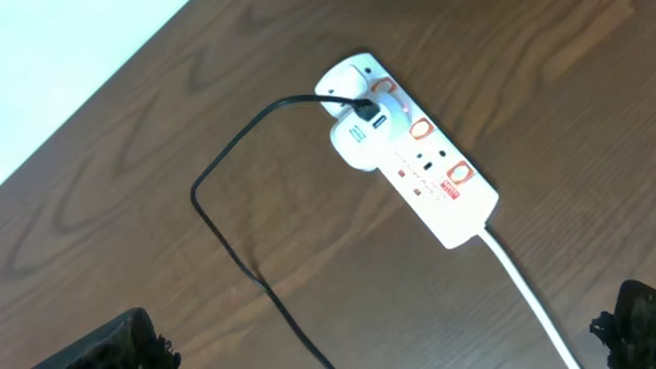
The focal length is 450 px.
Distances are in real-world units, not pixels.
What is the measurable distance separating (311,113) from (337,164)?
0.201ft

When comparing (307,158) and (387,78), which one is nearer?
(387,78)

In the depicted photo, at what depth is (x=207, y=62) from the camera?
53.0 cm

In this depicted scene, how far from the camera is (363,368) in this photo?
42.8 centimetres

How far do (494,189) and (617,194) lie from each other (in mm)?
103

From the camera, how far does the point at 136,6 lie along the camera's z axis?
1.694 feet

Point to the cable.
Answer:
(242, 264)

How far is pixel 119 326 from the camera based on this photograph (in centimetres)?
8.5

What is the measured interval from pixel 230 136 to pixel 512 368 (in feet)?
1.188

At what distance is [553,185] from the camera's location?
15.19 inches

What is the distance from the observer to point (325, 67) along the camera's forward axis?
0.476 metres

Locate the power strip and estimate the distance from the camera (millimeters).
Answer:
[415,167], 406 millimeters

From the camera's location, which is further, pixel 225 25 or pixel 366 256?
pixel 225 25

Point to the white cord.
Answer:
(540, 310)

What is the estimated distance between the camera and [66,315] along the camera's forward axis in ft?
1.837

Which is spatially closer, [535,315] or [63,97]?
[535,315]

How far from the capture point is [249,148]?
498 millimetres

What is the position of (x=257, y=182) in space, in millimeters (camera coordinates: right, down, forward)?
(-73, -3, 490)

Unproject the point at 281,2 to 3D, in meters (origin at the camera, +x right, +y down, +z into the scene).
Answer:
(-0.051, -0.203, 0.504)

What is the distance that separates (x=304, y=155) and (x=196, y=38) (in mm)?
202
